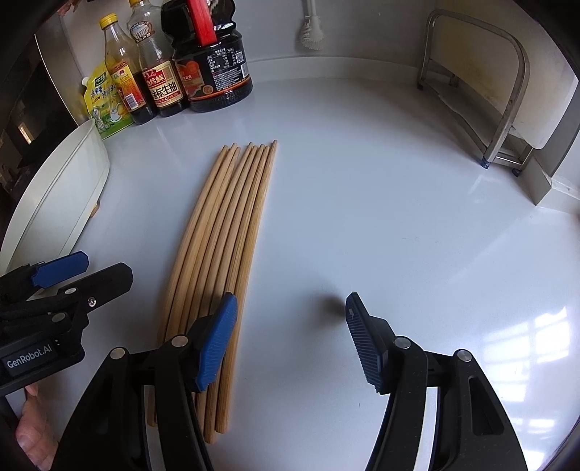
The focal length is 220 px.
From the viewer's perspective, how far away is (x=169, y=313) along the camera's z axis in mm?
130

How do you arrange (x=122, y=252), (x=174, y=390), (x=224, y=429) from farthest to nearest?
(x=122, y=252)
(x=224, y=429)
(x=174, y=390)

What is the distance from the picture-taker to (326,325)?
12.2 centimetres

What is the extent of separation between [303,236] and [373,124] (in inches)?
6.53

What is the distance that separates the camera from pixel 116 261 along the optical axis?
15.8cm

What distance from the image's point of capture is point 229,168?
0.187m

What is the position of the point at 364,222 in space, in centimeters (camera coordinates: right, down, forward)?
(5.2, -1.7, 15.2)

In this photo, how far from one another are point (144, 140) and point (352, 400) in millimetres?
395

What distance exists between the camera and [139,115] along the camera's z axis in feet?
0.911

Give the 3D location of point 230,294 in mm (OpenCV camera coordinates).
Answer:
(-33, 26, 116)

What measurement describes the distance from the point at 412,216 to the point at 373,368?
0.122 m

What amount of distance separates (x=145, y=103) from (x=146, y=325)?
368mm

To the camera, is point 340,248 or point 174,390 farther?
point 340,248

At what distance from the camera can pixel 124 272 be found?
0.349 ft

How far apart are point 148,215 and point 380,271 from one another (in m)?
0.203

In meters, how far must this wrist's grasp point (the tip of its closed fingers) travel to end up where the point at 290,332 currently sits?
0.015

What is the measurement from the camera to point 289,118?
0.226 m

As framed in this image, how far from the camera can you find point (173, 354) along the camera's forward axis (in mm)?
66

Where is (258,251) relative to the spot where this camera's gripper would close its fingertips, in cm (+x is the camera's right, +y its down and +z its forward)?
(-2.3, -3.3, 2.0)

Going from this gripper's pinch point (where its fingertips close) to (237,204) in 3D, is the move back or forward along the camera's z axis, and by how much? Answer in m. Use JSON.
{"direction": "forward", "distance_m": 0.037}

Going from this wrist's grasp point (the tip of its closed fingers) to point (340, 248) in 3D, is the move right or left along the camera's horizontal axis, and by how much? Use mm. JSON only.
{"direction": "right", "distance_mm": 31}

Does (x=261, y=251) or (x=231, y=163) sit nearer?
(x=261, y=251)

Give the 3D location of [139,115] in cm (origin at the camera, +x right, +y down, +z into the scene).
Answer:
(-27.3, -23.6, 27.8)

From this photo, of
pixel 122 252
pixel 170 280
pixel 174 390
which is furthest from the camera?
pixel 122 252

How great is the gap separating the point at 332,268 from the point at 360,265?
19mm

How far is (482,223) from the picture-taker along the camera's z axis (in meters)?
0.141
